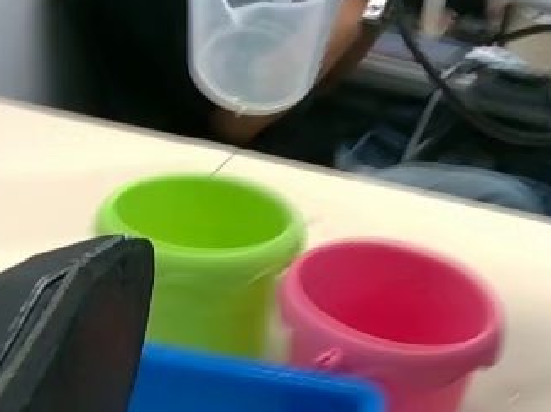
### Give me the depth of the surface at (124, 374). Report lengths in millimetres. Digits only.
90

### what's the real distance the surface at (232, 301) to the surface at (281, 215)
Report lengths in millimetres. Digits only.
60

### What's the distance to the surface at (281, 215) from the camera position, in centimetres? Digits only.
37.5

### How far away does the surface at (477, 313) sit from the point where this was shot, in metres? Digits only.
0.324

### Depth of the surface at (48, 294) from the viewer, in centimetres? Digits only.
7.3

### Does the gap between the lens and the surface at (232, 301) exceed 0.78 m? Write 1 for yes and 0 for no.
0

